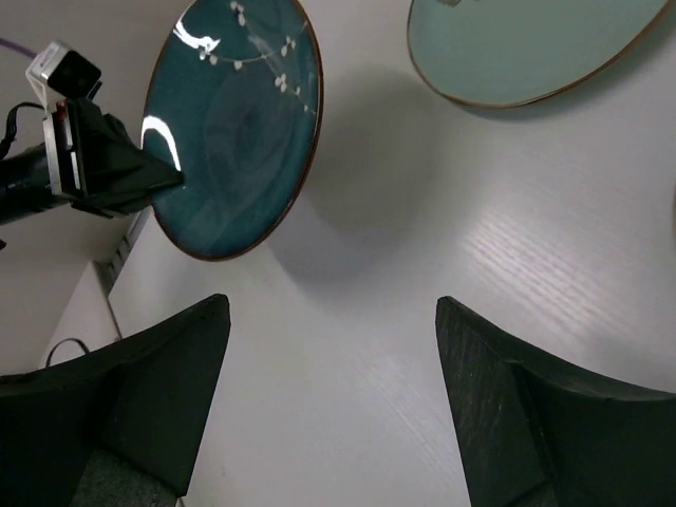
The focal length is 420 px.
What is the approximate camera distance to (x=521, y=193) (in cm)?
29.9

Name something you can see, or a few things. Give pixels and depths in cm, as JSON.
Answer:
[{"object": "teal plate", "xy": [238, 126], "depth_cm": 33.5}]

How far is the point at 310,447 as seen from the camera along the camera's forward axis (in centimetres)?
37.8

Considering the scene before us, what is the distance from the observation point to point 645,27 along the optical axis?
0.253 metres

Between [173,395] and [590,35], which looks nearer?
[173,395]

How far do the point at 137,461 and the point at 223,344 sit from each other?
5.9cm

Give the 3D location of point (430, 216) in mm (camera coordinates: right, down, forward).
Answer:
(68, -28, 341)

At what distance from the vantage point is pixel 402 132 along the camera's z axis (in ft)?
1.223

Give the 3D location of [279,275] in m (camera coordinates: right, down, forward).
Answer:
(-0.072, 0.026, 0.442)

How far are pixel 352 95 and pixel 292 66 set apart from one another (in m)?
0.145

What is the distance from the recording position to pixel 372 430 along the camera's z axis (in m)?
0.342

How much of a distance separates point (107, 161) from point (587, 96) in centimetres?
39.2

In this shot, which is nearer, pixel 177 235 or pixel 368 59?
pixel 177 235

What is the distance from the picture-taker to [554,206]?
0.284 metres

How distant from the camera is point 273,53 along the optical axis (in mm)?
299

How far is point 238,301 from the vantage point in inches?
18.81

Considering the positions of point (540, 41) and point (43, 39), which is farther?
point (43, 39)

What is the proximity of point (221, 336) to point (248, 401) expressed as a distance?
1.088 feet
